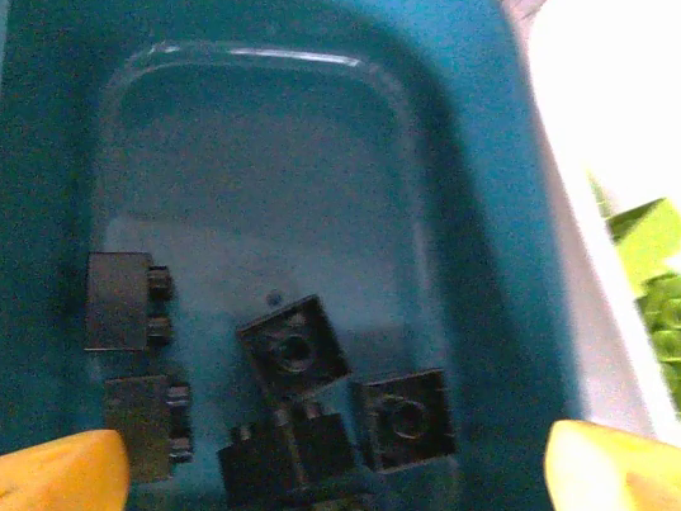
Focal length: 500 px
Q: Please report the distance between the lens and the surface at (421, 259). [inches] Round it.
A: 8 in
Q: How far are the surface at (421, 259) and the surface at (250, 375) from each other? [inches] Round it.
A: 3 in
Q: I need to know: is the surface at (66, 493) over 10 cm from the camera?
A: No
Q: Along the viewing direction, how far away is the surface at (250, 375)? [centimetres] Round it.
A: 18 cm
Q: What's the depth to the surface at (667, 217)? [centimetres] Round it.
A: 21 cm
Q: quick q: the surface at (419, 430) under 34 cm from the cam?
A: Yes
